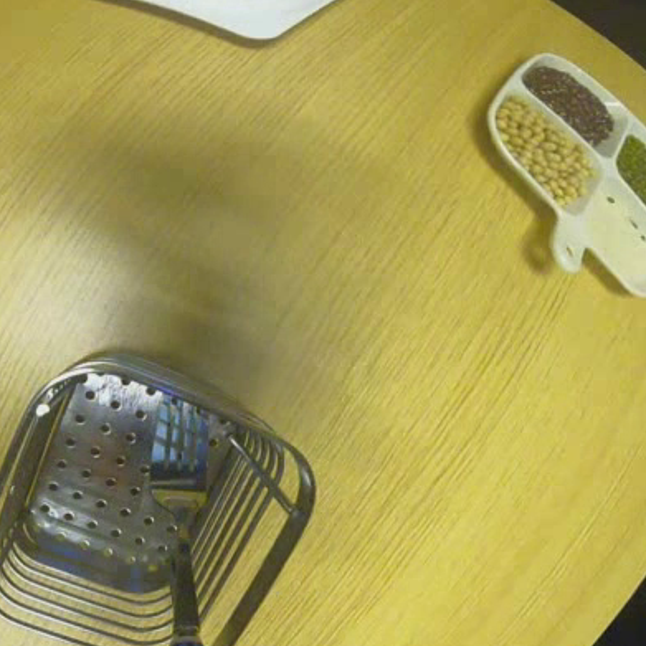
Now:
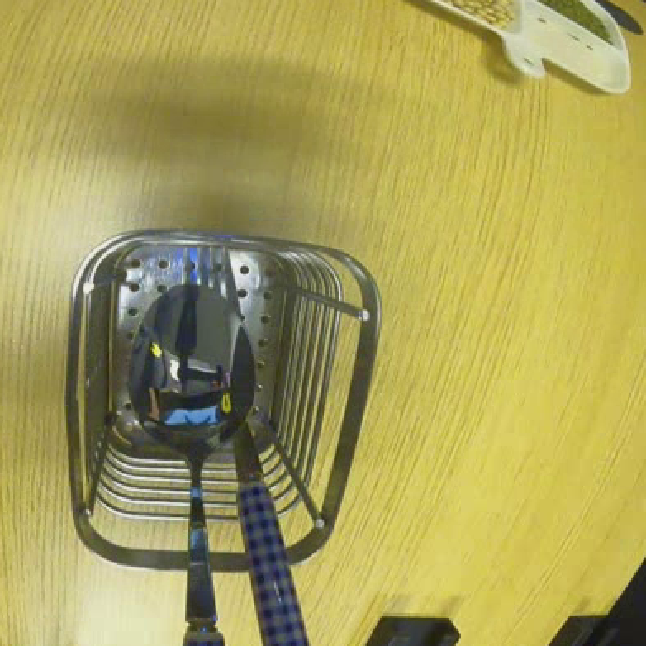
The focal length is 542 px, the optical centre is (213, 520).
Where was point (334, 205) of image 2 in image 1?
[311, 365]
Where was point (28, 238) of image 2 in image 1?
[12, 308]
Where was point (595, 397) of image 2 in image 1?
[492, 597]
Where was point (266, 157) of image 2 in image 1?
[269, 299]
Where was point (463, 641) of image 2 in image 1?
out of view
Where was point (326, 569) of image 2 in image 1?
out of view
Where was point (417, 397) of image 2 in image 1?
[316, 565]
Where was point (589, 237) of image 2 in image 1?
[547, 446]
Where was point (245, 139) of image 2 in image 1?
[257, 274]
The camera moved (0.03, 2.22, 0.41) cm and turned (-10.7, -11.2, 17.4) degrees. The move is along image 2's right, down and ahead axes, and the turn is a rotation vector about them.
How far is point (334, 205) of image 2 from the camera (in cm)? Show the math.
Same point in image 1: (311, 365)
Lens distortion: too large to triangulate
Depth ≈ 18.7 cm
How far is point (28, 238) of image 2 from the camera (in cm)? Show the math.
Same point in image 1: (12, 308)
Lens distortion: too large to triangulate
Depth ≈ 18.6 cm
